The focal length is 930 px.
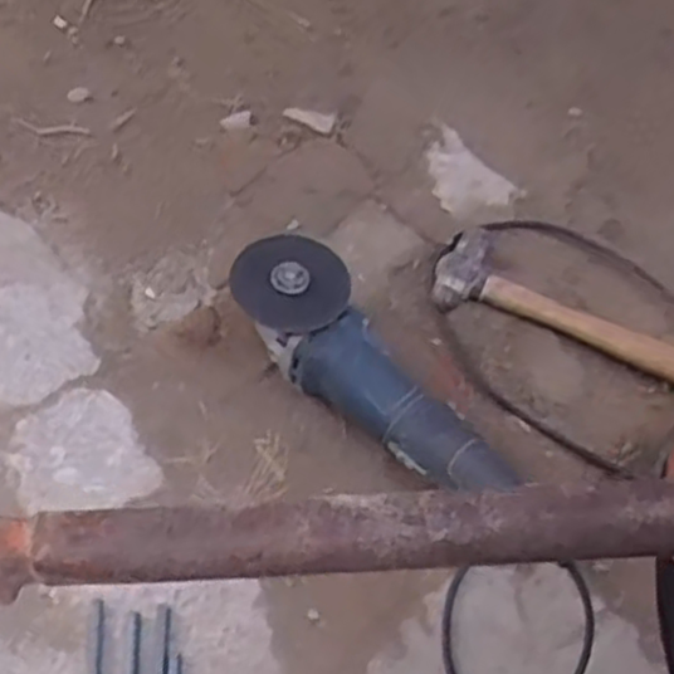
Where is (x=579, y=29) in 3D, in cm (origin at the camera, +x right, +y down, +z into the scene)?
(29.7, -37.7, 115.0)

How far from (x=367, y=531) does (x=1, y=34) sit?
3.221 feet

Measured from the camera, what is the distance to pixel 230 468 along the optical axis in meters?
0.753

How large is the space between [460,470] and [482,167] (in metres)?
0.360

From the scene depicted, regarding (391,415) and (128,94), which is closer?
(391,415)

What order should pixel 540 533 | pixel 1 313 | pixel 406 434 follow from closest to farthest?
pixel 540 533 → pixel 406 434 → pixel 1 313

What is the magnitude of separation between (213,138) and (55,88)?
0.613ft

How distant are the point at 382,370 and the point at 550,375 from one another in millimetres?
166

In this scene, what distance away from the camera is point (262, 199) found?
926 millimetres

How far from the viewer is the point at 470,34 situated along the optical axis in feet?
3.641

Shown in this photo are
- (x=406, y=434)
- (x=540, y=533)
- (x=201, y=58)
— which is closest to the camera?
(x=540, y=533)

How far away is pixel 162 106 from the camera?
1.035 meters

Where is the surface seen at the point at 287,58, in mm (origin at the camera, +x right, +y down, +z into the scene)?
(-56, -318, 1083)

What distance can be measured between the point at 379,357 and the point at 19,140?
0.493 meters

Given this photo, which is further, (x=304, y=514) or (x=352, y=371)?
(x=352, y=371)

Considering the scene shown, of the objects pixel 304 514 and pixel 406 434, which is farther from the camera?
pixel 406 434

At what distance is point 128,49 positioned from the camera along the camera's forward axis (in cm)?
109.5

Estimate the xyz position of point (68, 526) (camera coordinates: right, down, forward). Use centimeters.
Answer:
(-7.5, 5.3, 26.3)

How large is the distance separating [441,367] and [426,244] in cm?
14.1

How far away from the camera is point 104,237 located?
89.5 centimetres

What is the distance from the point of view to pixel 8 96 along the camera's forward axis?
3.318ft

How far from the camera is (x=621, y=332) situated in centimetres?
80.9

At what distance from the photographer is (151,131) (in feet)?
3.316
